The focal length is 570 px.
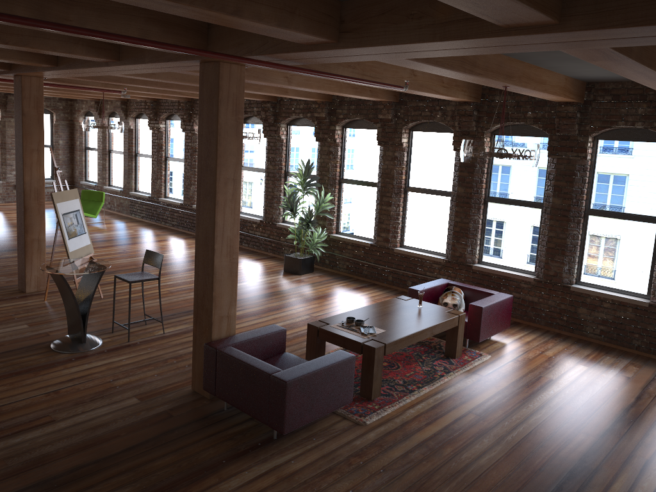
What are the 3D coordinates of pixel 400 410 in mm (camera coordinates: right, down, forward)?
(681, 1790, 5313)

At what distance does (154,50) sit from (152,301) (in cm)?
410

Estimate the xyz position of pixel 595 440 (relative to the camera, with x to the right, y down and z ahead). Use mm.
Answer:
(2349, 1938, 4983)

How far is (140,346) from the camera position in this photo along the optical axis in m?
6.48

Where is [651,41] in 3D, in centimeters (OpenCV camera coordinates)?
(167, -92, 292)

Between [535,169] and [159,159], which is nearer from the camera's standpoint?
[535,169]

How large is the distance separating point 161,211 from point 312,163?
6.02 metres

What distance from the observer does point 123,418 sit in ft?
16.0

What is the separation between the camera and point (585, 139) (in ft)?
24.3

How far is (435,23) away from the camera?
3.30 meters

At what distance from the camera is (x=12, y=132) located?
16257mm

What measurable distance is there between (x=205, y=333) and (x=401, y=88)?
123 inches

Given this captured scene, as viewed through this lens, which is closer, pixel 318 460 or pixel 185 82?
pixel 318 460

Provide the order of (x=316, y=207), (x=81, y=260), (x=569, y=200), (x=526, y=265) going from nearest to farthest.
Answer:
(x=81, y=260), (x=569, y=200), (x=526, y=265), (x=316, y=207)

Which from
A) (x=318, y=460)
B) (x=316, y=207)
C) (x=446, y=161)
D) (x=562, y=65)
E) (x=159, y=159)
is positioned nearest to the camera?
(x=318, y=460)

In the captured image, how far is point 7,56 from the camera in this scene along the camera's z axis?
247 inches

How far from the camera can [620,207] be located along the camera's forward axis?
741cm

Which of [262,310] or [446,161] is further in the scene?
[446,161]

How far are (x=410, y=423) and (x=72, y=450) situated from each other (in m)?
2.81

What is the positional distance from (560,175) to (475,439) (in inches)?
166

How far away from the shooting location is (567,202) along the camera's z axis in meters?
7.67

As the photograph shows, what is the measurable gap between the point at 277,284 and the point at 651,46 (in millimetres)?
6683

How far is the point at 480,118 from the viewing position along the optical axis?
8.38m
